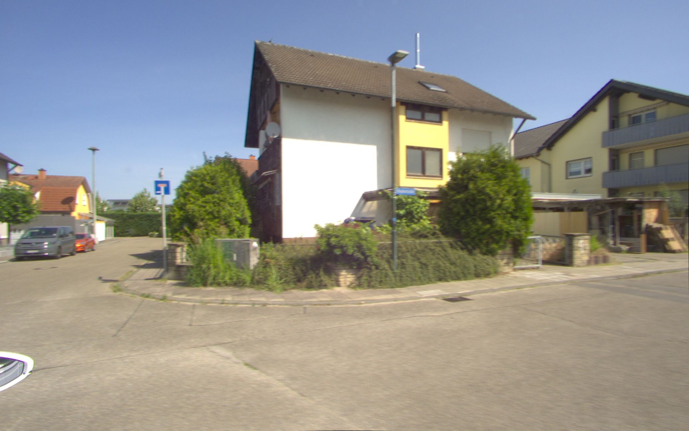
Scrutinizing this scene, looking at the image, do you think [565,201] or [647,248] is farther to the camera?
[565,201]

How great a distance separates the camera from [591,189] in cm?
2652

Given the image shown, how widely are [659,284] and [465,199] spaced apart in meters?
4.86

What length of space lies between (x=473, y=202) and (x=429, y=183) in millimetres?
7081

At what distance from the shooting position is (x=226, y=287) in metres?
8.46

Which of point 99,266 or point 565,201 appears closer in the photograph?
point 99,266

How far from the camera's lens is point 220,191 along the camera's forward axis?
14.0 m

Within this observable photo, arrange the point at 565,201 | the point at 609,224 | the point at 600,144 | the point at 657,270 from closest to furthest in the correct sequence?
the point at 657,270 < the point at 609,224 < the point at 565,201 < the point at 600,144

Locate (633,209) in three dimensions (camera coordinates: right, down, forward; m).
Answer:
(13.93, -0.60, 17.00)

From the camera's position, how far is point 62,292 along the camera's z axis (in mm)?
8542

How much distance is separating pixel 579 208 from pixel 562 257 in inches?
303

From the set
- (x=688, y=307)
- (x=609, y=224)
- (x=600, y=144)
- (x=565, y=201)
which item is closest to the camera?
(x=688, y=307)

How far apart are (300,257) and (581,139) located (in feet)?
90.8

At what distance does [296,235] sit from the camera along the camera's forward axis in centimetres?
1485

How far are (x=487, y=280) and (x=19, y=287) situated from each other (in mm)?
12291

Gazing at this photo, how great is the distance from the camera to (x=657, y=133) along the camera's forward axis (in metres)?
22.2

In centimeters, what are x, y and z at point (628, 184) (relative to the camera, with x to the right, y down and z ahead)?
(1913, -243, 2378)

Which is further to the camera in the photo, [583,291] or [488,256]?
[488,256]

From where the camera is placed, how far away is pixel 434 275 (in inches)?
340

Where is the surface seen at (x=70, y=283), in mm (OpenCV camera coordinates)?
(-7915, 1705, 10159)

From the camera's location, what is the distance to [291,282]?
811cm

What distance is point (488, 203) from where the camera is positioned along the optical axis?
9.11 meters

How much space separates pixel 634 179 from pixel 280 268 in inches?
1018
